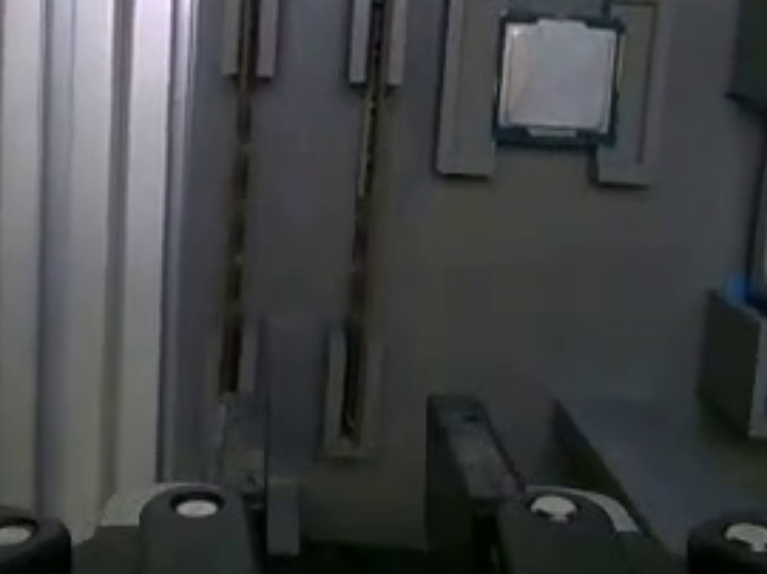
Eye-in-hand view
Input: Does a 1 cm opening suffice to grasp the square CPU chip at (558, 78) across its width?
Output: No.
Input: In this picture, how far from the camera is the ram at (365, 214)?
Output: 33.4 cm.
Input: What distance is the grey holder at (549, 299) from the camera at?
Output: 34.0 cm.
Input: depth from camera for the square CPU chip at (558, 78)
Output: 32.0 cm.
